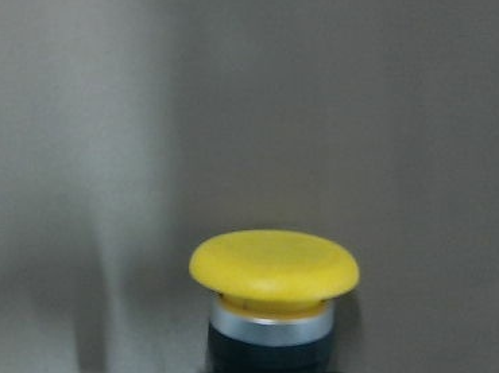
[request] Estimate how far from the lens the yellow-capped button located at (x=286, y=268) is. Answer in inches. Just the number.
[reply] 5.5
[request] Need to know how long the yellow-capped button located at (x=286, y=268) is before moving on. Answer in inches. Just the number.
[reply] 1.5
